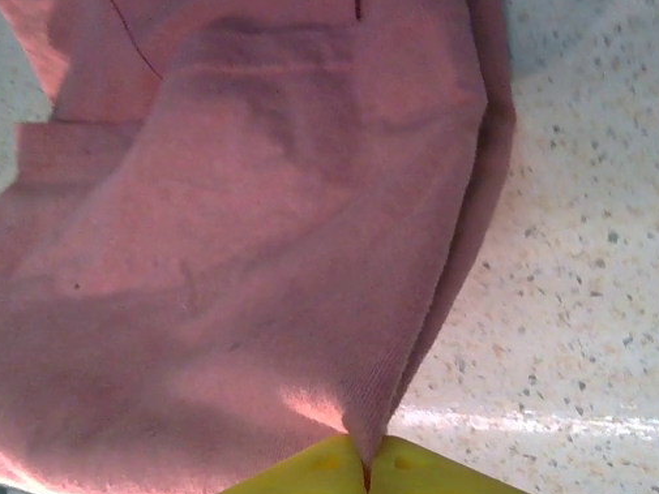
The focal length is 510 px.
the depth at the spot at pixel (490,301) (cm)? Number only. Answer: 19.9
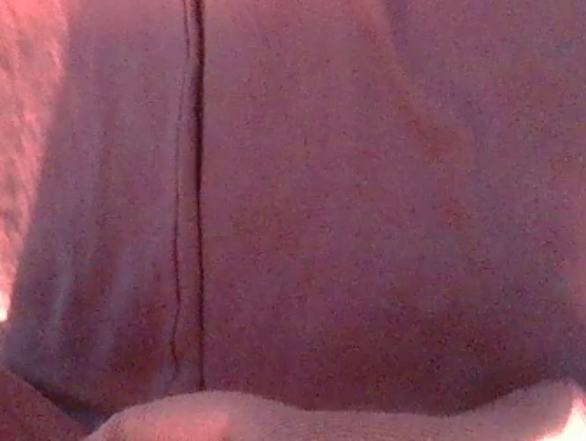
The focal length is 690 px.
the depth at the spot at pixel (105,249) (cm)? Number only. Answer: 25.3
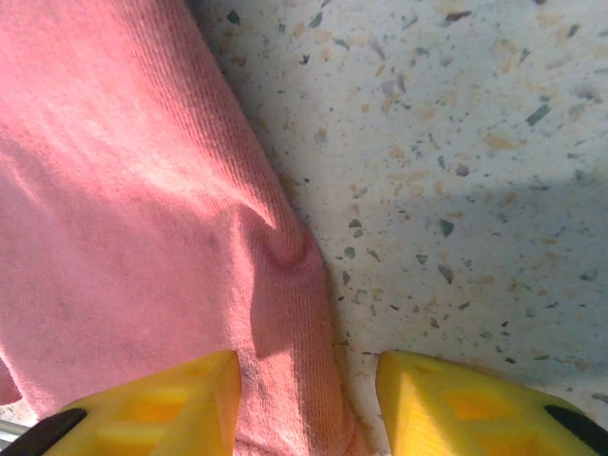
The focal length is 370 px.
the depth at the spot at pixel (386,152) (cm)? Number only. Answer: 7.0
